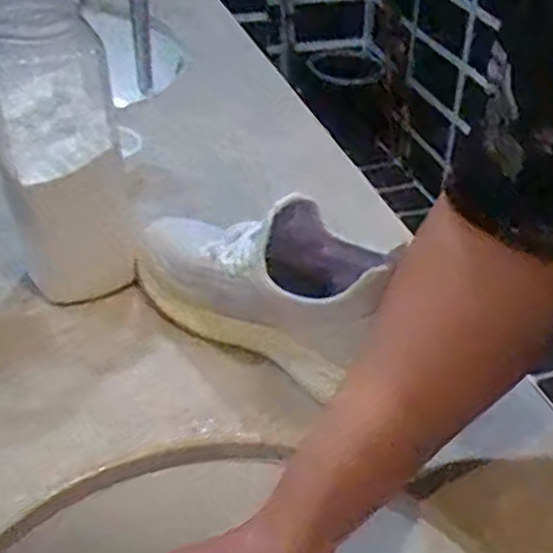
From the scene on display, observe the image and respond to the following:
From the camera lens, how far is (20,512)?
1.449 feet

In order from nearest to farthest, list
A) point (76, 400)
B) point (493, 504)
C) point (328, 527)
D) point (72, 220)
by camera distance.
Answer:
point (328, 527)
point (493, 504)
point (76, 400)
point (72, 220)

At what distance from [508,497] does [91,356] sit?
30.8cm

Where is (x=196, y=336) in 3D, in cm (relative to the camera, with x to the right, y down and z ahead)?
(-6.0, 4.5, 55.7)

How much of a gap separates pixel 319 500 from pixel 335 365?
10.4 cm

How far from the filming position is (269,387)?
0.509 meters

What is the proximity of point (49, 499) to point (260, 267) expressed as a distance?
7.55 inches

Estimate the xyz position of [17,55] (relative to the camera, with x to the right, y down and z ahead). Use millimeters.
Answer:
(-156, -133, 481)

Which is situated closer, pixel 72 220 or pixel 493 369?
pixel 493 369

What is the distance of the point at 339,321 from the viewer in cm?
45.7

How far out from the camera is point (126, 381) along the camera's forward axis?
0.526 meters

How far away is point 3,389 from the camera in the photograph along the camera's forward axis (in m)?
0.516

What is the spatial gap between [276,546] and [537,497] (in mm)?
175

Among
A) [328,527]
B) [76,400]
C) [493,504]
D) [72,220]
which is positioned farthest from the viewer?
[72,220]

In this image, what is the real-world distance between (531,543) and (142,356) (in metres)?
0.297

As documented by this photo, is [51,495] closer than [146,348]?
Yes

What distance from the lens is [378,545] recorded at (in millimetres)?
487

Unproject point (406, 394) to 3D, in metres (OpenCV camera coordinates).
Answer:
(0.071, 0.064, 0.393)

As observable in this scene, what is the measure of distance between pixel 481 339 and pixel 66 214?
39.3 cm

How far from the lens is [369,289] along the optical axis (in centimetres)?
44.5

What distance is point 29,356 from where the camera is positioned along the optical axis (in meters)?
0.546

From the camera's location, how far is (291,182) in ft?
2.554

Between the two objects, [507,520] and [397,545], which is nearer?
[507,520]
